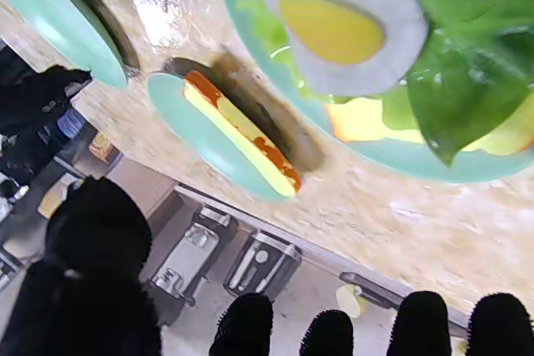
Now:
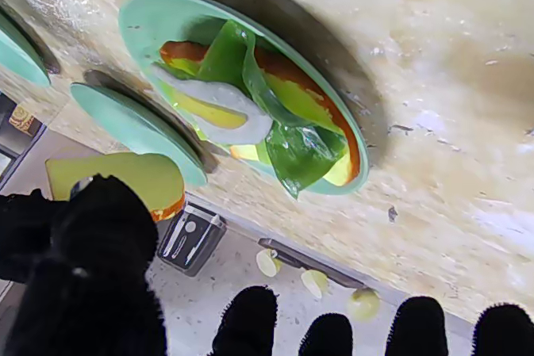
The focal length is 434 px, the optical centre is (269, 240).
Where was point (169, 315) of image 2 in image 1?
hidden
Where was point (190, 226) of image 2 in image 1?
[261, 256]
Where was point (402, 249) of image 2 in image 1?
out of view
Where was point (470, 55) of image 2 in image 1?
out of view
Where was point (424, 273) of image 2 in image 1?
out of view
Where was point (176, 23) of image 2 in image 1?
out of view
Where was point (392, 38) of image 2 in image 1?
out of view
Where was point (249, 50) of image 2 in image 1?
out of view
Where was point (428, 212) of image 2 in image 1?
out of view
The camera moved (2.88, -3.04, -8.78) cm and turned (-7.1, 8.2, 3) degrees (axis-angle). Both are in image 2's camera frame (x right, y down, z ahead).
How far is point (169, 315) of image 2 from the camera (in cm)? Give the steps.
Same point in image 1: hidden, so can't triangulate
Estimated depth ≈ 70.5 cm
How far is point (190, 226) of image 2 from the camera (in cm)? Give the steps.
Same point in image 1: (261, 256)
Lens distortion: small
With the camera's turn undone = (261, 256) rotated by (7.1, -8.2, -3) degrees = (198, 204)
Parallax in y = 204 − 226 = -22 px
Pixels from centre = 204 − 240 = -36 px
Depth = (focal length × move down − pixels from centre × move ahead) / parallax = (434 × (-3.04) − (-36) × (-8.78)) / (-22) = (-1319.36 − 316.08) / (-22) = -1635.44 / (-22) = 74.3 cm
